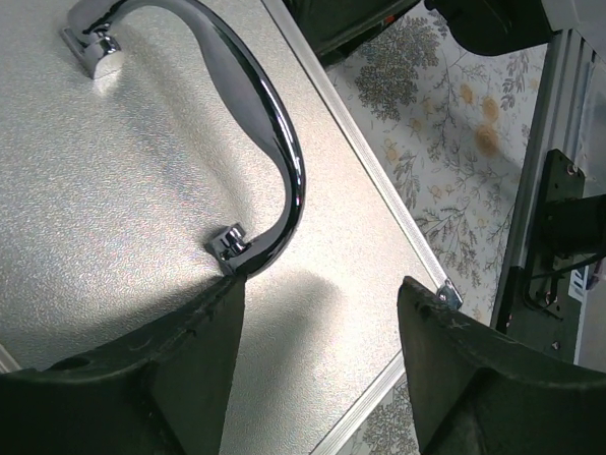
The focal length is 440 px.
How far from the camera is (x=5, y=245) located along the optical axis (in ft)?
0.412

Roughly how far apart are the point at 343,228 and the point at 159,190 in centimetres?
7.4

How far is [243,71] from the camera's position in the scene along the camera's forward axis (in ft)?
0.435

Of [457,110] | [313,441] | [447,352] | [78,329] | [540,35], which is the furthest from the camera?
[457,110]

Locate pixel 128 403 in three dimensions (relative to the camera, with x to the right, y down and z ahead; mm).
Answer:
(-25, 26, 64)

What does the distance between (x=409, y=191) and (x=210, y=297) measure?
1.063 feet

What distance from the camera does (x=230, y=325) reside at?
128 millimetres

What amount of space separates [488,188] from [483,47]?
0.201 m

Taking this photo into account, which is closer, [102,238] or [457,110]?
[102,238]

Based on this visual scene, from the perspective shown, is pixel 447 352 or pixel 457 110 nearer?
pixel 447 352

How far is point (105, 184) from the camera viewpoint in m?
0.142

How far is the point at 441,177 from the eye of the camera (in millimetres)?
437

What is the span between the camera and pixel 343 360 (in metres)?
0.175

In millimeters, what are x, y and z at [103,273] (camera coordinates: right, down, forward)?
(-61, 14, 137)

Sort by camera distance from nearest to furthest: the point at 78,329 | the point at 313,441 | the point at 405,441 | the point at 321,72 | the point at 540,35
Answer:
the point at 78,329
the point at 313,441
the point at 321,72
the point at 540,35
the point at 405,441

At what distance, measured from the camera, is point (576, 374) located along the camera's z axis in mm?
67

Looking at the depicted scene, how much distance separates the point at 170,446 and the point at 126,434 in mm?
20

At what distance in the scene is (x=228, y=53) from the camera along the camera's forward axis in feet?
0.433

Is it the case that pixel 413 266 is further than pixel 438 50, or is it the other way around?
pixel 438 50

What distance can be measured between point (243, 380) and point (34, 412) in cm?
11.5

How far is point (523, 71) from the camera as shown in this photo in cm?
53.2

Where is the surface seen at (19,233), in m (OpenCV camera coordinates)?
(-0.081, 0.002, 0.128)

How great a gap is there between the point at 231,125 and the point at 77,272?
2.86 inches
